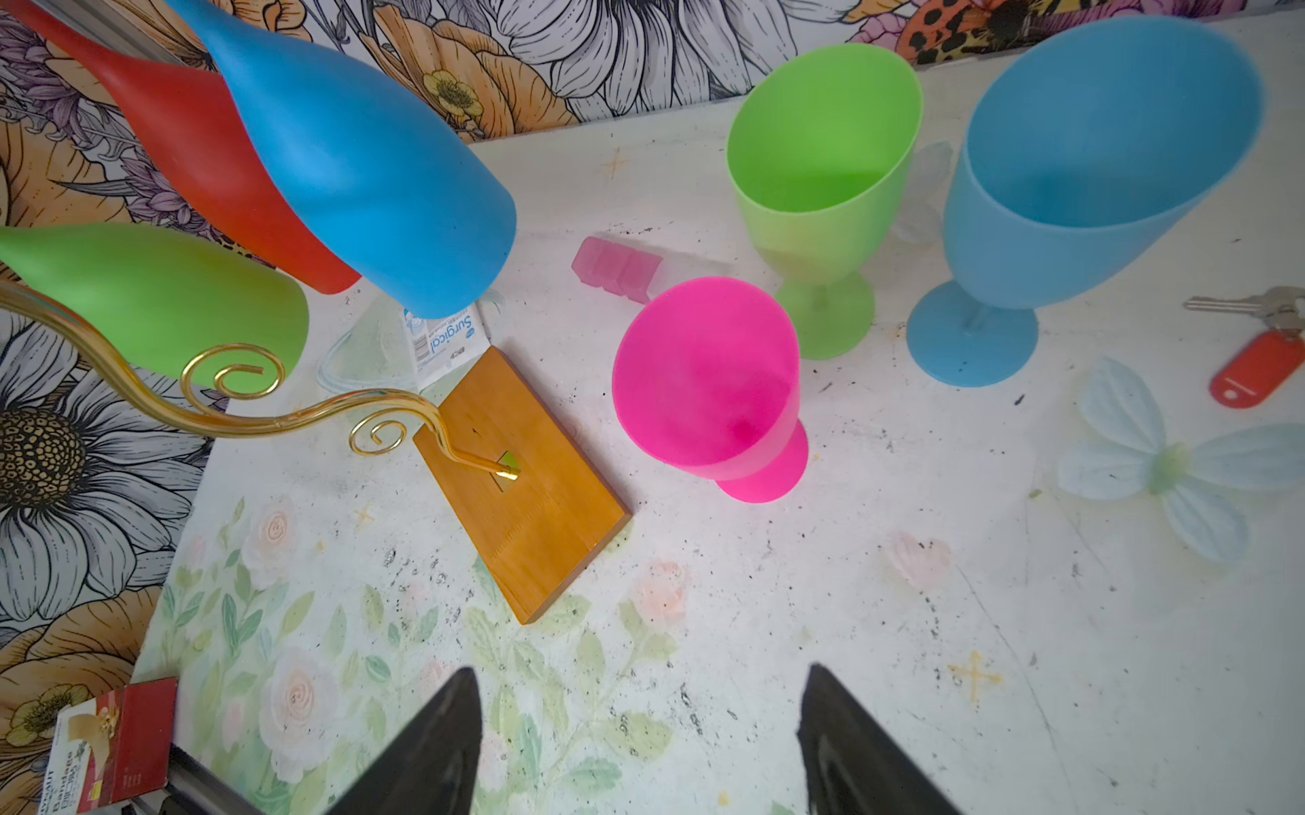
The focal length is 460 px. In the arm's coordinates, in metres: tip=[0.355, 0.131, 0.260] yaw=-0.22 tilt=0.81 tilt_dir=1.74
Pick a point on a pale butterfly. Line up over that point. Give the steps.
Pale butterfly: pixel (1108, 477)
Going straight down, the gripper lands at: (774, 602)
Error right in the picture ≈ 0.195 m
Error up in the picture ≈ 0.072 m
Picture right, in the arm's axes = (cos(yaw), sin(yaw)) = (cos(-0.22), sin(-0.22)) = (0.976, -0.218)
Picture up, in the arm's axes = (-sin(yaw), cos(yaw)) = (0.218, 0.976)
Move = error right × picture right + error up × picture up = 0.195 × (0.976, -0.218) + 0.072 × (0.218, 0.976) = (0.206, 0.028) m
Goal = tip + move = (0.355, 0.131) + (0.206, 0.028) = (0.561, 0.159) m
Distance to move = √(0.206² + 0.028²) = 0.208 m
Lined up before the move (within 0.02 m)? 0.208 ≥ 0.02, so no
